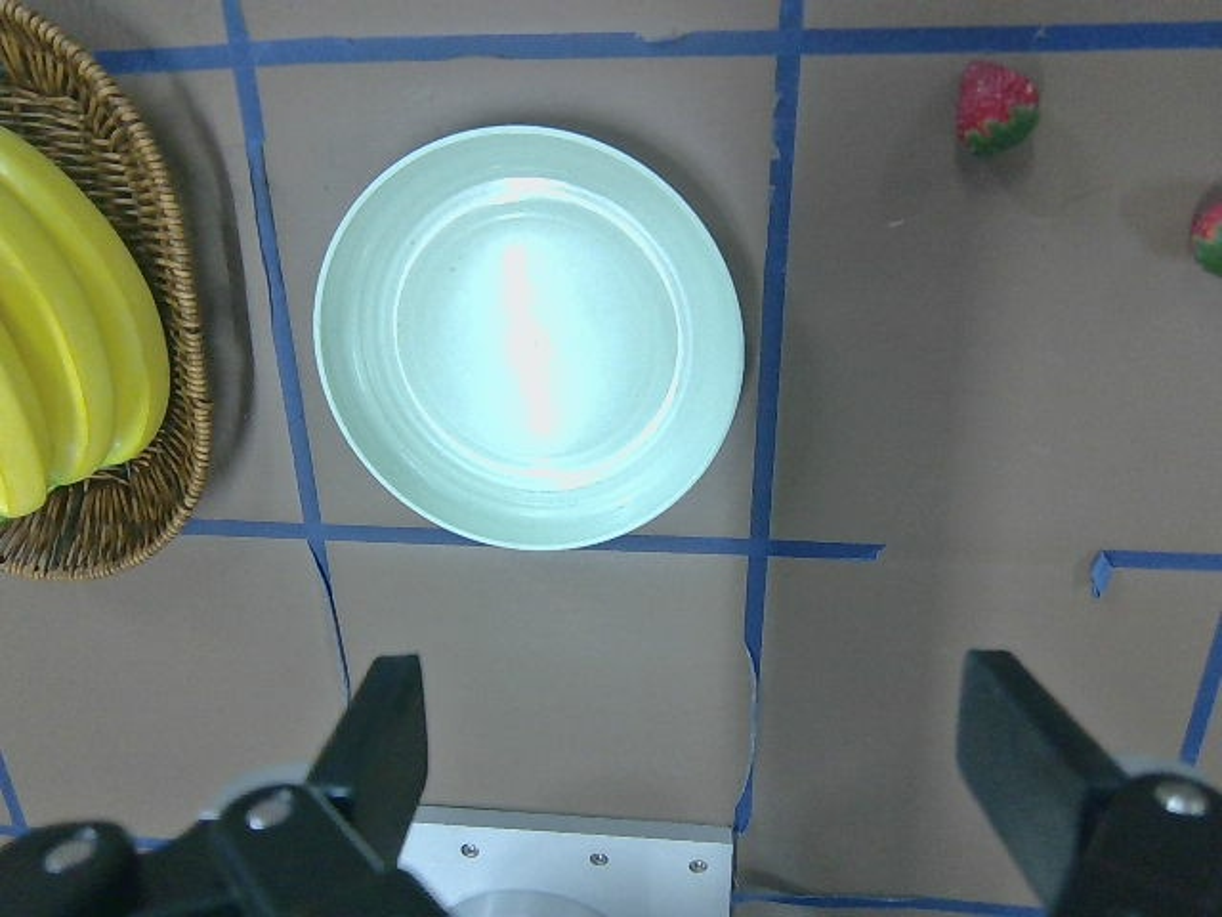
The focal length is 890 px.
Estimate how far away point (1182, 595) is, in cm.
44.7
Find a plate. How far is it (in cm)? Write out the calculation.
Position in the image: (527, 323)
Edges: (316, 338), (741, 338)
Size in pixels = 741 - 316 = 425 px
True size ≈ 19.4 cm
Distance from the camera = focal length * true size / size in pixels = 890 * 19.4 / 425 = 40.6 cm
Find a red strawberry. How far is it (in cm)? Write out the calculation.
Position in the image: (999, 100)
Edges: (997, 63), (997, 151)
Size in pixels = 151 - 63 = 88 px
True size ≈ 3.4 cm
Distance from the camera = focal length * true size / size in pixels = 890 * 3.4 / 88 = 34.4 cm
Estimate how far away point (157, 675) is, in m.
0.530
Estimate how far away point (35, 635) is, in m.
0.528
